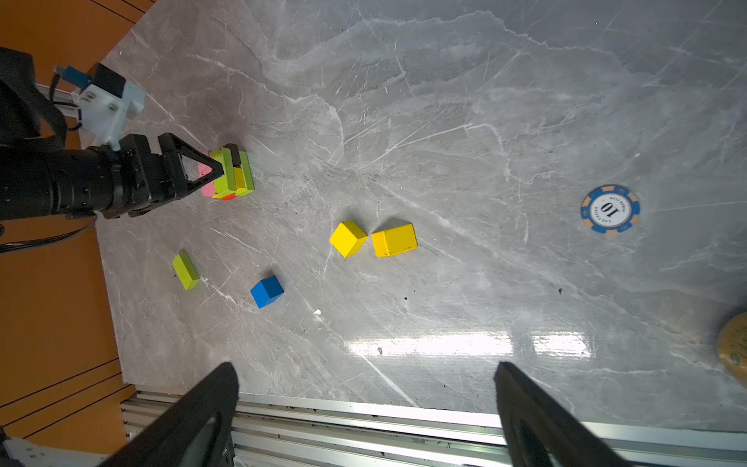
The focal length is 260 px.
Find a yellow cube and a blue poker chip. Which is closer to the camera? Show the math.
Yellow cube: at (348, 237), depth: about 31.5 cm
Blue poker chip: at (611, 206), depth: about 23.2 cm
Comparison: 23.2 < 31.5
Answer: blue poker chip
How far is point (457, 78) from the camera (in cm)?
28.1
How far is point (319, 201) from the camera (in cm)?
36.6
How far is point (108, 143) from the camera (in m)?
0.27
